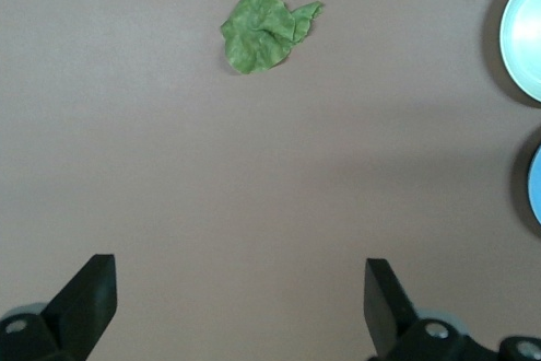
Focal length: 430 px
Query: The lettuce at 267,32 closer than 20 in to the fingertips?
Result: yes
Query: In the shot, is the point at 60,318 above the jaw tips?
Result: no
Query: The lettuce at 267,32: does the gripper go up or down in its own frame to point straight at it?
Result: up
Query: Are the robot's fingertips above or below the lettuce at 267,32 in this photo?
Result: below
